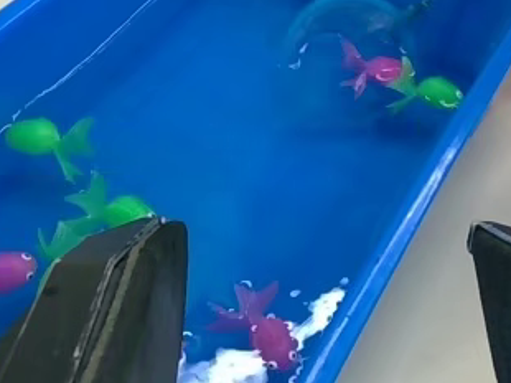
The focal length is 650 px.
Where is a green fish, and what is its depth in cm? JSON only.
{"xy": [30, 136], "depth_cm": 27.0}
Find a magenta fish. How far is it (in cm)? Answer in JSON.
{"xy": [5, 271], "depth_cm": 24.5}
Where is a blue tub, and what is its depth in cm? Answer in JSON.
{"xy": [134, 52], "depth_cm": 32.3}
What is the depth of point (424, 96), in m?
0.339
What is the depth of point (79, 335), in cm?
6.2
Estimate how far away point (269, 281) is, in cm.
26.6
